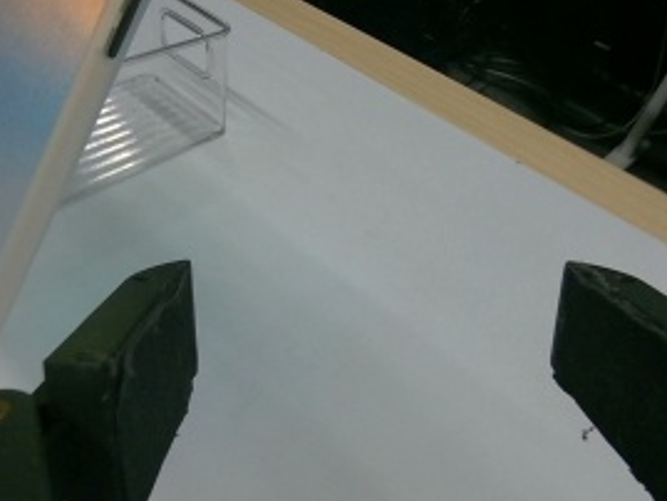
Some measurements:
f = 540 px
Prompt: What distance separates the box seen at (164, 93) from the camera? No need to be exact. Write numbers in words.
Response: thirty-nine centimetres

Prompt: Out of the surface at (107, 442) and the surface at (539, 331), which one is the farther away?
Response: the surface at (539, 331)

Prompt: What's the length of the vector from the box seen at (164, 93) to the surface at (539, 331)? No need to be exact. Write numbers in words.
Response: thirty centimetres

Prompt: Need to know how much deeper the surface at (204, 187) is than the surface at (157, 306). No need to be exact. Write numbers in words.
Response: twenty-five centimetres

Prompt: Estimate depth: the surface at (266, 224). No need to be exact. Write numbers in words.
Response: thirty-one centimetres

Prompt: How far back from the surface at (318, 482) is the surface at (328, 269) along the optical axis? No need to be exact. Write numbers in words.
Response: eight centimetres

